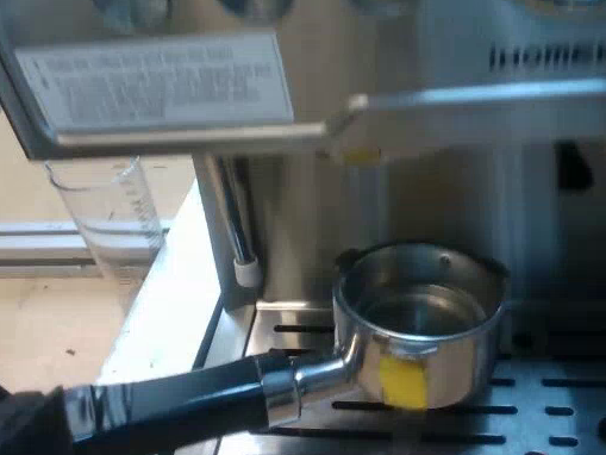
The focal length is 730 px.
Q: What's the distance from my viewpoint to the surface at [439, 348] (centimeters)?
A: Close to 24.3 cm.
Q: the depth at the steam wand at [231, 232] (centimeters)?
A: Close to 36.2 cm.
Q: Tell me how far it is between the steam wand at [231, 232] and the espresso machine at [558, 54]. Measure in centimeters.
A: The distance is about 21.7 cm.
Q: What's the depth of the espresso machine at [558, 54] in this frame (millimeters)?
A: I'd say 172 mm.
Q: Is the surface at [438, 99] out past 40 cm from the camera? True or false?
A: false
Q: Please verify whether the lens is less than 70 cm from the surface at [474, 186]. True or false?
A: true
